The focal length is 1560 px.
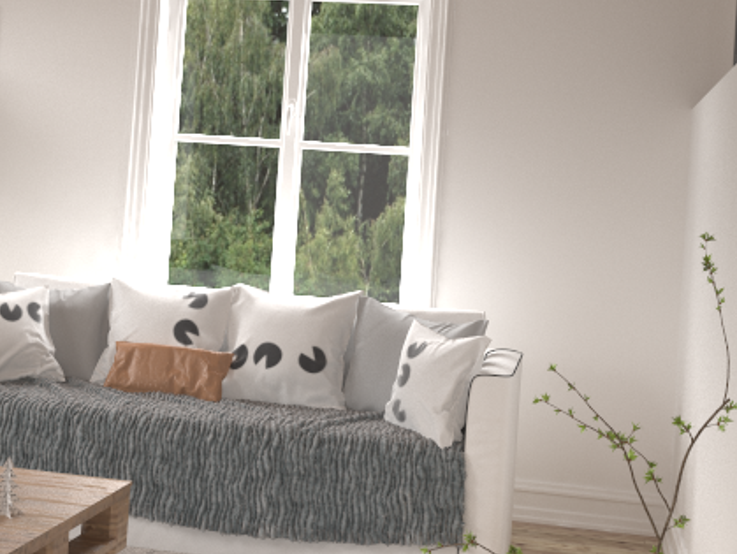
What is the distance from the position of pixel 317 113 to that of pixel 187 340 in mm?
1300

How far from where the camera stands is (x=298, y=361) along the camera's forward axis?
5159 mm

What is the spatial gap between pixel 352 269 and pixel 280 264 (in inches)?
11.1

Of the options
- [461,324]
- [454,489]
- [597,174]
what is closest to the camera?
[454,489]

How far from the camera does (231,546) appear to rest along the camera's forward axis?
191 inches

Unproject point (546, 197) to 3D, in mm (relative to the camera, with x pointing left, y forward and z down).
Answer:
(-648, 5816, -294)

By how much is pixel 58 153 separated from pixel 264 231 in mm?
870

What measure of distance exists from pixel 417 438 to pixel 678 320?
4.64 ft

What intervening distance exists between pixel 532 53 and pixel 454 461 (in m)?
1.78

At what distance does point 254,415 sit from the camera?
4906mm

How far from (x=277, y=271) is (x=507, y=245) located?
0.92 meters

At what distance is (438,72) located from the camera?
5.85 meters

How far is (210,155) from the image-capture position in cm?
619

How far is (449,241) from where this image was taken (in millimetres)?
5870

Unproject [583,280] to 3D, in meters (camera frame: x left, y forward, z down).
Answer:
(-0.78, 5.81, 0.01)

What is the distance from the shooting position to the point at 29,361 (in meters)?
5.16

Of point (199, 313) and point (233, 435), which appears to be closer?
point (233, 435)

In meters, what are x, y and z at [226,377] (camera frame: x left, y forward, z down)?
(0.47, 5.19, 0.33)

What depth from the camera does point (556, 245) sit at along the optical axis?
5.82 m

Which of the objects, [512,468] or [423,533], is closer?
[423,533]

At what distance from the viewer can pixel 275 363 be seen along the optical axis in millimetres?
5159

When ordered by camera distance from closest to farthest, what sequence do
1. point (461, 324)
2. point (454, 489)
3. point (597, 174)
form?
point (454, 489)
point (461, 324)
point (597, 174)
